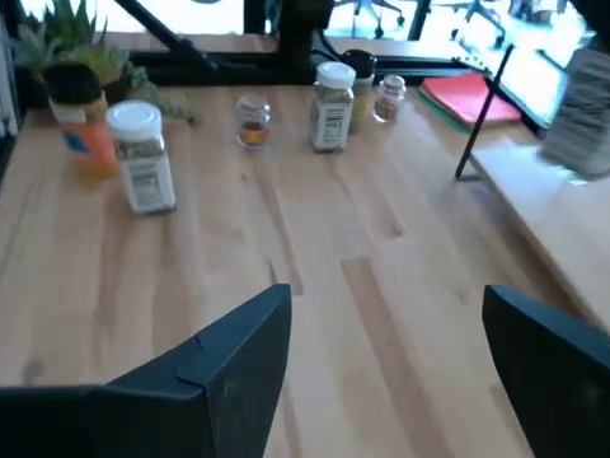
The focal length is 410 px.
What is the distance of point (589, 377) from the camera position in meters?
0.061

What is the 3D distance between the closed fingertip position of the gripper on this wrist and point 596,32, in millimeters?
207

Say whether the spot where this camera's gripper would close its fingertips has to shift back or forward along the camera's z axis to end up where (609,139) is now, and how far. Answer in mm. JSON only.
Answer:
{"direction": "forward", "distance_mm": 107}

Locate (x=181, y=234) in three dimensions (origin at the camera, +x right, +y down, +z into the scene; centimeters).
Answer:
(-12.3, 0.6, 43.2)

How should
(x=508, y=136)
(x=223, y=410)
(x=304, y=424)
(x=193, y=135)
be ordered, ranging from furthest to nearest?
(x=508, y=136) → (x=193, y=135) → (x=304, y=424) → (x=223, y=410)

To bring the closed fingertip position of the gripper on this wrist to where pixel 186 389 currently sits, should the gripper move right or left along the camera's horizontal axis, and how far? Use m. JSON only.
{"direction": "left", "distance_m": 0.039}

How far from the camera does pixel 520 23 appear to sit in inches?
126.92

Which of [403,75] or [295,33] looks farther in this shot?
[403,75]

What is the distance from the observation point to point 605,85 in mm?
204

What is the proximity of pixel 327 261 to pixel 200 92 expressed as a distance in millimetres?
357

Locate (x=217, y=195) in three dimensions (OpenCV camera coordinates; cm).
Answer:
(-9.6, -3.8, 47.7)

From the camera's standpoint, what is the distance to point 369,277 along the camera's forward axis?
41.3 centimetres

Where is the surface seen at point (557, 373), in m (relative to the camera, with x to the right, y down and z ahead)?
(0.046, 0.026, 0.069)

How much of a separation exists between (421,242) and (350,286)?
10.8cm

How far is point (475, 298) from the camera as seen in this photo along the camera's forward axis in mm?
405

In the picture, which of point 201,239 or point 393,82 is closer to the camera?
point 201,239

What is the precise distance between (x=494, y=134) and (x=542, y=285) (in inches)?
11.80

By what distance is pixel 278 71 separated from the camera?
0.658 m

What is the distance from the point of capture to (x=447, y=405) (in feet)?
1.076

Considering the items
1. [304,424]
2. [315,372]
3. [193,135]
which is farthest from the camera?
[193,135]

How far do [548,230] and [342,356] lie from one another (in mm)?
264

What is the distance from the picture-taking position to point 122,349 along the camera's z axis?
34.4 centimetres

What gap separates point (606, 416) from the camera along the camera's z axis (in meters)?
0.057

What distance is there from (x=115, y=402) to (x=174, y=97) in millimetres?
623

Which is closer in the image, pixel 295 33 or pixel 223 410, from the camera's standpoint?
pixel 223 410

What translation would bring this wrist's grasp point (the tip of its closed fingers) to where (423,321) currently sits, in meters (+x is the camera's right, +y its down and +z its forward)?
(0.091, 0.069, 0.275)

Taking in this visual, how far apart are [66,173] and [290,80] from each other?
35.0 centimetres
